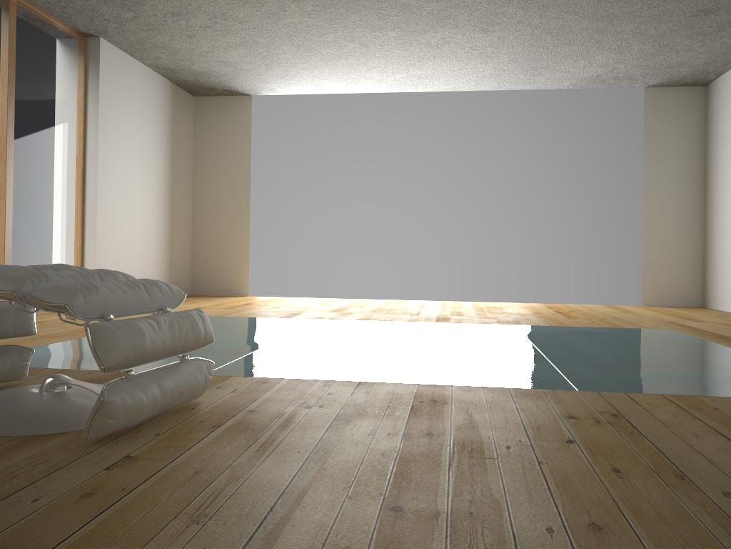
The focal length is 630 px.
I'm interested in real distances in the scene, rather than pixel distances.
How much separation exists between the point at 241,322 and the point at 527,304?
3570 millimetres

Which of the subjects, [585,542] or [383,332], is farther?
[383,332]

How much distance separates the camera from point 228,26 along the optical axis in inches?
214

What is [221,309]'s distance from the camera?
573 cm

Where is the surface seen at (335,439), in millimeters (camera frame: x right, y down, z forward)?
(-77, 477, 1637)

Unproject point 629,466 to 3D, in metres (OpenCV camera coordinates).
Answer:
(0.61, 0.49, 1.46)

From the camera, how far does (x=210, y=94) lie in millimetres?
7689

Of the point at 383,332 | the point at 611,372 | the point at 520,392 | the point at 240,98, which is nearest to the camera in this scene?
the point at 520,392

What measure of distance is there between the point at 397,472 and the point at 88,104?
17.7 ft

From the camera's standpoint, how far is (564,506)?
47.8 inches

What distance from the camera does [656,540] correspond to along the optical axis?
107 centimetres

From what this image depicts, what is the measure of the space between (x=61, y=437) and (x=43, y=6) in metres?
4.59

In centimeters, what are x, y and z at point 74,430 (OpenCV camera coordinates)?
(-77, 47, 168)

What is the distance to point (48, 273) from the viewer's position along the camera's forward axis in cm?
175

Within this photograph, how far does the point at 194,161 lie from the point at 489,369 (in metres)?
5.97

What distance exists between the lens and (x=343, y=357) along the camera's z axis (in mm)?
3027

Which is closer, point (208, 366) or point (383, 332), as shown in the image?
point (208, 366)

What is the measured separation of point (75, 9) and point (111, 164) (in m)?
1.41

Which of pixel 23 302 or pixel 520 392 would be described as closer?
pixel 23 302

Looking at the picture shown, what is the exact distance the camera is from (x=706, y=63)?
246 inches

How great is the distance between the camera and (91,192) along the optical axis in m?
5.73

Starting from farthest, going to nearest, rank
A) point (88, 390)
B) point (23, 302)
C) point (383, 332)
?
point (383, 332), point (88, 390), point (23, 302)

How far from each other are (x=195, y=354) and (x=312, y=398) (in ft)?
3.62
